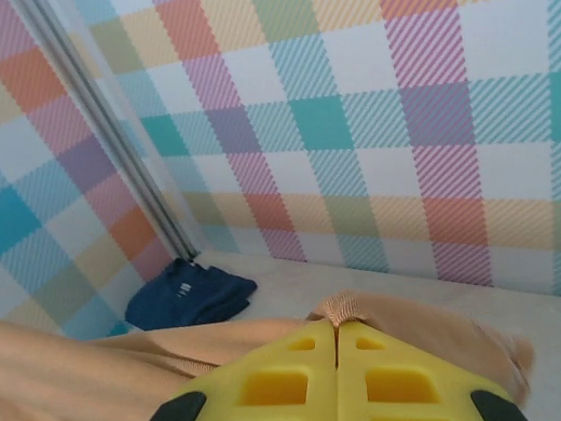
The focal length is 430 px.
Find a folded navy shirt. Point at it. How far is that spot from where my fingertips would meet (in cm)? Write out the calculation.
Where the fingertips would meet: at (336, 345), depth ≈ 9.3 cm
Folded navy shirt: at (194, 295), depth ≈ 79.5 cm
Ahead = object depth - fingertip depth = 79.5 - 9.3 = 70.2 cm
Right of the fingertips ≈ -25.5 cm
Down from the fingertips ≈ 17.0 cm
Distance = √(ahead² + right² + down²) = √(70.2² + (-25.5)² + 17.0²) = 76.6 cm
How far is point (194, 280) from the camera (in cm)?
83.6
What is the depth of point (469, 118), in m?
0.532
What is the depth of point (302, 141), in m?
0.672
